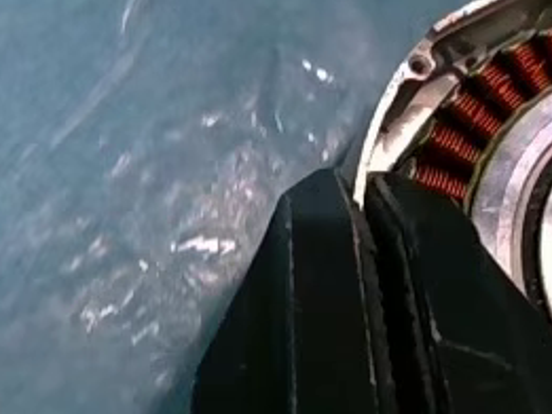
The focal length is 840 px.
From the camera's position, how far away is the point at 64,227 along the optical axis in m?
0.124

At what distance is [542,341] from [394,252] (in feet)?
0.050

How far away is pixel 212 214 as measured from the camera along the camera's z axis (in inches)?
5.07

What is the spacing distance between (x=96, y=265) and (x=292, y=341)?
0.062 meters

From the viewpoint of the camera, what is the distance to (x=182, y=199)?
12.9 cm

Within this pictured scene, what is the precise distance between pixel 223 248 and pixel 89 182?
0.022 m

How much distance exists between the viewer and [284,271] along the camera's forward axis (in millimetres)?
74

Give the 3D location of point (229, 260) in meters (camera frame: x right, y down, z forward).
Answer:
(-0.007, 0.008, 0.128)

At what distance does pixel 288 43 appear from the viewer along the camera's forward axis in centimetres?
13.9

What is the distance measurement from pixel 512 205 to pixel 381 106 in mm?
20

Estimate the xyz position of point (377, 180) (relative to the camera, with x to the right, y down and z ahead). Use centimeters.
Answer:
(1.1, -0.3, 8.9)

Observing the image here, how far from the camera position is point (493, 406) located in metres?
0.063

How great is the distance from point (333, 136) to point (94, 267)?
43mm

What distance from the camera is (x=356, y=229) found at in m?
0.081

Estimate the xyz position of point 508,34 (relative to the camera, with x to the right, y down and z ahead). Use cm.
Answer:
(3.2, -2.4, 11.5)

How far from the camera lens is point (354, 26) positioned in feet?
0.469

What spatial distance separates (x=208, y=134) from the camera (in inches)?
5.20

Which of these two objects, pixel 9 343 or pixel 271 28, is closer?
pixel 9 343
